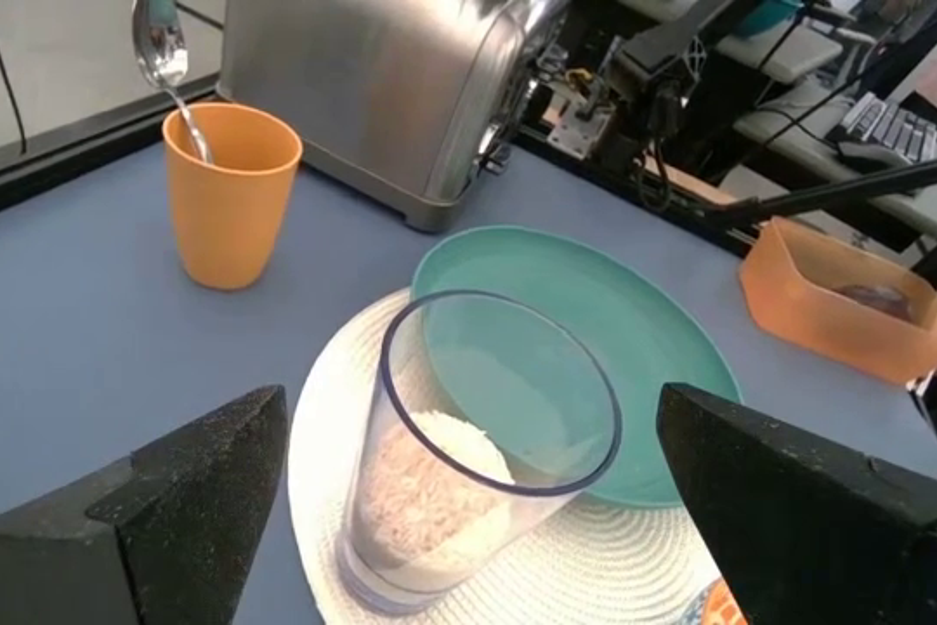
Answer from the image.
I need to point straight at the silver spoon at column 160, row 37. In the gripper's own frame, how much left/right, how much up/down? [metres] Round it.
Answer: Left by 0.15 metres, up by 0.10 metres
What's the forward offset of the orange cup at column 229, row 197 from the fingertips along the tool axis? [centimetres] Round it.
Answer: ~23 centimetres
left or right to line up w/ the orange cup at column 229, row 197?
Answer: Left
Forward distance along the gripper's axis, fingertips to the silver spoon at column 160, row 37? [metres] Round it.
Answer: ~0.24 metres
